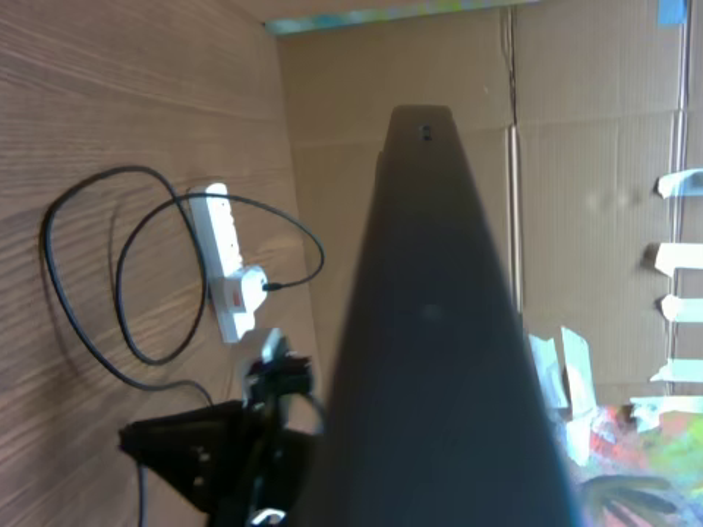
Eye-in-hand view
The spot at pixel (142, 281) appears at a camera distance of 48.1 centimetres.
The range from the camera to the spot at pixel (659, 201) is 86.9 centimetres.
Of the two, the spot at pixel (309, 286) and the spot at pixel (176, 166), the farther is the spot at pixel (309, 286).
